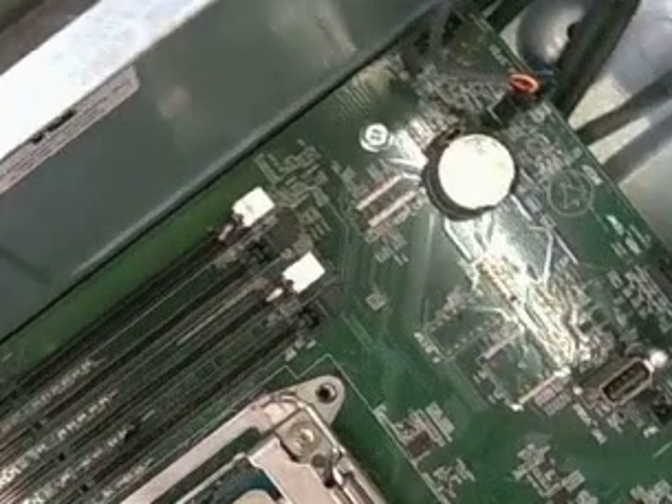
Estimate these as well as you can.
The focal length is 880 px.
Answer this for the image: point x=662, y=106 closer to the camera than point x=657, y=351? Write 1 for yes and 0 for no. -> 0
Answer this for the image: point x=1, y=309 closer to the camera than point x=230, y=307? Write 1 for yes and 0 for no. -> 1
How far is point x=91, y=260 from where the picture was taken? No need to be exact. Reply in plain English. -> It's 9 in away.
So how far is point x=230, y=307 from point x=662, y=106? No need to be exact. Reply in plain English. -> 5 in
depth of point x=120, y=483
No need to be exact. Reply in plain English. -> Depth: 9 in.
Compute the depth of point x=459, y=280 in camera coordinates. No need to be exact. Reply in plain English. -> Maybe 10 in.
